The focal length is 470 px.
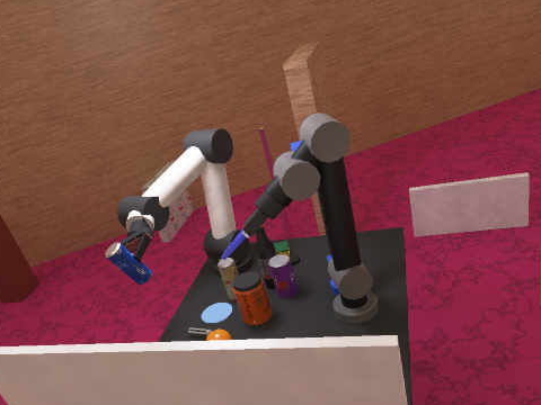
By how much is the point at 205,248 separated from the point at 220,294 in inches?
7.09

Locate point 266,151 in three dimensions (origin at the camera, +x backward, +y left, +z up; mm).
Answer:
(-2907, 25, 310)

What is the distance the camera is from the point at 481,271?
8.240 ft

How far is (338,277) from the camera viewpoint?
1191 mm

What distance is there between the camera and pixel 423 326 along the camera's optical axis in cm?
223.3

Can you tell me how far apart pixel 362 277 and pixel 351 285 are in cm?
3.5

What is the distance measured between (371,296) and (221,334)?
0.42 meters

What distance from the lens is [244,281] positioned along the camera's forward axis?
129.4 cm

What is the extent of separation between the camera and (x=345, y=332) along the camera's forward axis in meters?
1.21

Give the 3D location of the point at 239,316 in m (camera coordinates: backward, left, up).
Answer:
(-1.379, 0.093, -0.344)

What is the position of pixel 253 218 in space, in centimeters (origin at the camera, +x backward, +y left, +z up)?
(-108.6, 4.1, -3.9)

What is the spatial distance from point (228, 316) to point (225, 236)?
0.29 meters

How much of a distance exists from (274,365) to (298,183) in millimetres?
500

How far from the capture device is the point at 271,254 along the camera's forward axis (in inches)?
55.98

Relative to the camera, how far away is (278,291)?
140.4 cm

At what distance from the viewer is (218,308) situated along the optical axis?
1.44m

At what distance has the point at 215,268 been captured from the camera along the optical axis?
5.276 feet
